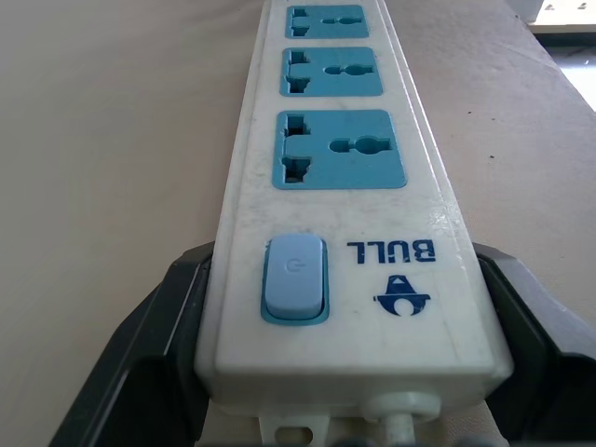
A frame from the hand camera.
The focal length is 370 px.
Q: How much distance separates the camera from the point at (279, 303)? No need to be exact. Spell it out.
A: sixty-six millimetres
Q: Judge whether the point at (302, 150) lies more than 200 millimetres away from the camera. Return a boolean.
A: false
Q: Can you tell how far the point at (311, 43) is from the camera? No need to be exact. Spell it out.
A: one hundred thirty-four millimetres
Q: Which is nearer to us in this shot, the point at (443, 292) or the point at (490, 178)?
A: the point at (443, 292)
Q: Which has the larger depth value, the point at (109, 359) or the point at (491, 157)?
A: the point at (491, 157)
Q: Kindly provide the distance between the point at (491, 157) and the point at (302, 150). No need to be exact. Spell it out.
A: eighty-five millimetres
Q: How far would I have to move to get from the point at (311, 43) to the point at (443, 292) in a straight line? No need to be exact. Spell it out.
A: one hundred five millimetres
